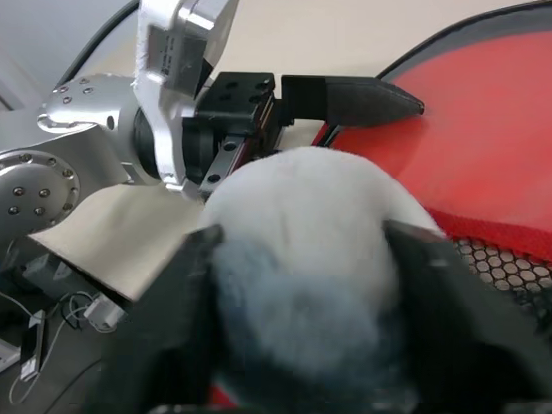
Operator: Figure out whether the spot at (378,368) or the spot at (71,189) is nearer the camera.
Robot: the spot at (378,368)
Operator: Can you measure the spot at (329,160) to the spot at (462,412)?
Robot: roughly 2.3 inches
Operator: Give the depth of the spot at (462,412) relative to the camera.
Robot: roughly 2.9 inches
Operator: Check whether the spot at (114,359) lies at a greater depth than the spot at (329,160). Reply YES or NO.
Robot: NO
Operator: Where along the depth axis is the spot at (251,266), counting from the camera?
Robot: roughly 3.1 inches
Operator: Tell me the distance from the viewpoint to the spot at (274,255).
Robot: roughly 3.1 inches
